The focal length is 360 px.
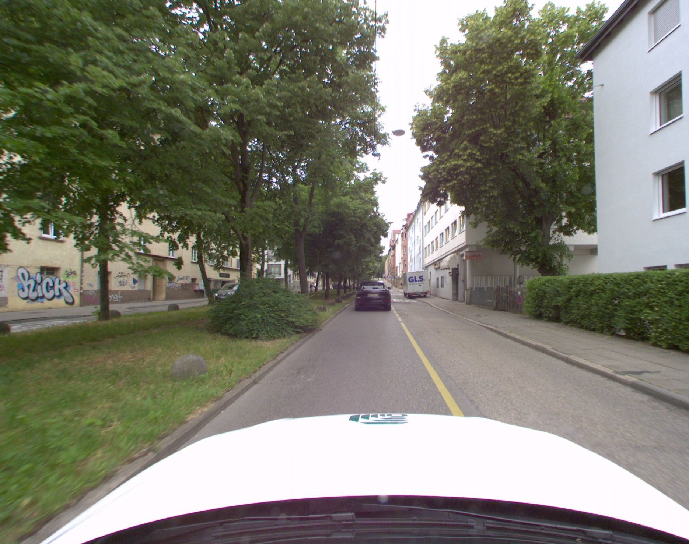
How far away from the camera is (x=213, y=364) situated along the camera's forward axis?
5.71 m

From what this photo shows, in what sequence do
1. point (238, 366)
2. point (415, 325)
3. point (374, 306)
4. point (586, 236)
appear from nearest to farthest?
point (238, 366), point (415, 325), point (374, 306), point (586, 236)

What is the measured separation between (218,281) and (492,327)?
37.2 m

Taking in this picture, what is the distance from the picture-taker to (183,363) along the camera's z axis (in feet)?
17.4

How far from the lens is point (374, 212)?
1158 inches

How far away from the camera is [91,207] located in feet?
34.9

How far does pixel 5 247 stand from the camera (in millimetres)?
4992

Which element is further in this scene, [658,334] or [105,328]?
[105,328]

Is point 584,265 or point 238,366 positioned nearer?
point 238,366

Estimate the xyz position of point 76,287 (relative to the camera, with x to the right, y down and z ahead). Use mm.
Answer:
(-16390, 993, 23621)

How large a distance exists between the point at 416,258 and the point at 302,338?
2075 inches

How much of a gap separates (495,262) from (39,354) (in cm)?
2645

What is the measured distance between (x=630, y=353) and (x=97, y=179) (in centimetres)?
1007

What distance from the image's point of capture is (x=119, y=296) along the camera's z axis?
89.4 feet

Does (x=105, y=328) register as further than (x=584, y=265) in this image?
No

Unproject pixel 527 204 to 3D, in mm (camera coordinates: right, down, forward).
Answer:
(9355, -3382, 17438)

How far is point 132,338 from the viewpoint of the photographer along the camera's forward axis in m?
7.95

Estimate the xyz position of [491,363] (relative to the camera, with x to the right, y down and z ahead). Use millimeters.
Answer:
(2751, 1668, 6366)

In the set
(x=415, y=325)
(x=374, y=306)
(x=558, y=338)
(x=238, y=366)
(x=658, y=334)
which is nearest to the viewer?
(x=238, y=366)

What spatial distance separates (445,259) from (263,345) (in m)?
23.9

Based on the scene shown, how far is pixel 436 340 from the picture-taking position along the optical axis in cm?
916

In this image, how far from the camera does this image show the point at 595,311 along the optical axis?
9.62 metres

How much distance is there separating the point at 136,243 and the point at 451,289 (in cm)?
2680
